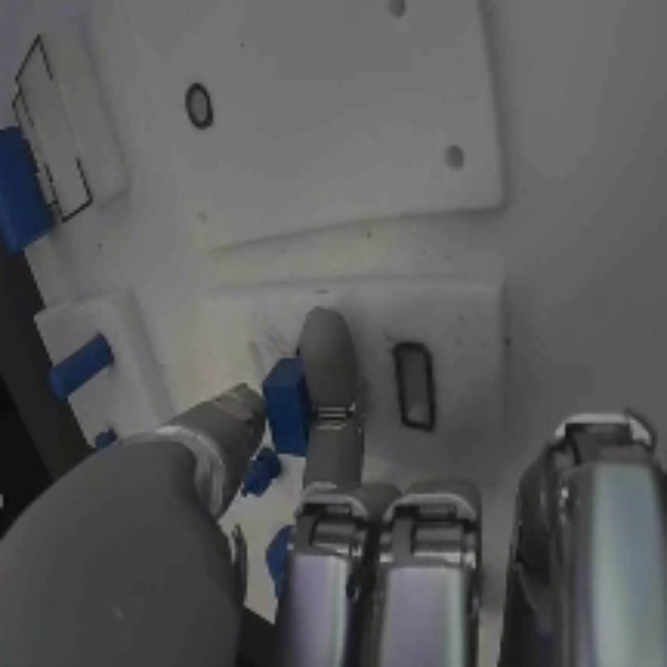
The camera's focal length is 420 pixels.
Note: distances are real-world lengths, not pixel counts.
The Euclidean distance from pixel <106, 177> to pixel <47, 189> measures 6.3 centimeters.
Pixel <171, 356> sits 20.4 centimeters from the camera.
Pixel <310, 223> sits 12.1 centimeters from the camera.
